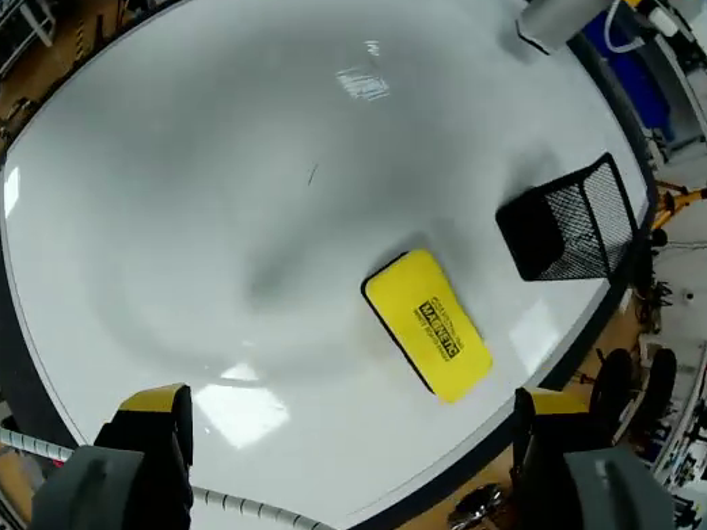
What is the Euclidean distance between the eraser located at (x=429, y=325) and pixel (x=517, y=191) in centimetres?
About 15.9 centimeters.
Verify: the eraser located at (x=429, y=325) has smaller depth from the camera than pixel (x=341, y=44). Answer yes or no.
Yes.
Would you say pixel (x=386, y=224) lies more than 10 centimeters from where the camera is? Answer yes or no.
Yes.
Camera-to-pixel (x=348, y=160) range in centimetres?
About 20.5 centimeters.
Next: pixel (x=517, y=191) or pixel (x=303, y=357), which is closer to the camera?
Pixel (x=303, y=357).
